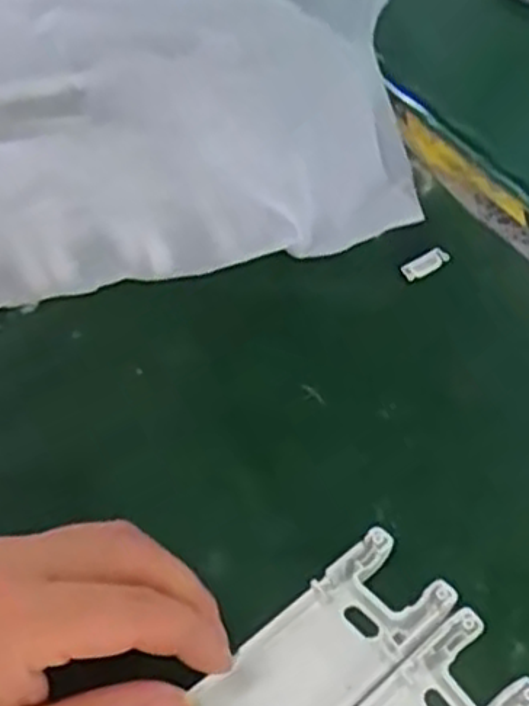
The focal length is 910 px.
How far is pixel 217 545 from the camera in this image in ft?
1.081

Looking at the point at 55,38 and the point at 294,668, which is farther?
the point at 55,38

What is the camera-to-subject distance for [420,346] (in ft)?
1.254

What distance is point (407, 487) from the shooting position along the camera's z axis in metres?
0.335

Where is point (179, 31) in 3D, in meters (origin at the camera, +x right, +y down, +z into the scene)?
(-0.037, -0.141, 0.417)

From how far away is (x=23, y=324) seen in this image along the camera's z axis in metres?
0.380

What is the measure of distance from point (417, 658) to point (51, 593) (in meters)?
0.119

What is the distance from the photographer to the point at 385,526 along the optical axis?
322 mm

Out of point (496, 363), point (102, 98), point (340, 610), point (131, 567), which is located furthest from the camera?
point (102, 98)

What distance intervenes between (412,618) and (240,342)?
0.455 feet

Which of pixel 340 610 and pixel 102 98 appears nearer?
pixel 340 610

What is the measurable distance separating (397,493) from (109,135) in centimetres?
20.1

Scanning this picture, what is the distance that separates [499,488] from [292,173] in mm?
158

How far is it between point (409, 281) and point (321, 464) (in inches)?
4.17

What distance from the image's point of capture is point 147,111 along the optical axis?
409 millimetres

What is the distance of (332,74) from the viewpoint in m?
0.405

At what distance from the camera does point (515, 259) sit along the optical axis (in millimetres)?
407

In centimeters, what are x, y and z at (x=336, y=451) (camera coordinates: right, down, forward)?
(2.8, 3.8, 34.7)

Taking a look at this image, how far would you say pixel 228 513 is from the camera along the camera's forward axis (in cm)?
33.7

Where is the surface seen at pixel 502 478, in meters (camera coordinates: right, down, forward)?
(0.091, 0.048, 0.339)

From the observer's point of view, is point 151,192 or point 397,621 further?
point 151,192

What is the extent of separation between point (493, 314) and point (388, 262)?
5.2cm

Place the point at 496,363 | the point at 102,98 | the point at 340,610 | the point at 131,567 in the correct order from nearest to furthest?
the point at 131,567, the point at 340,610, the point at 496,363, the point at 102,98
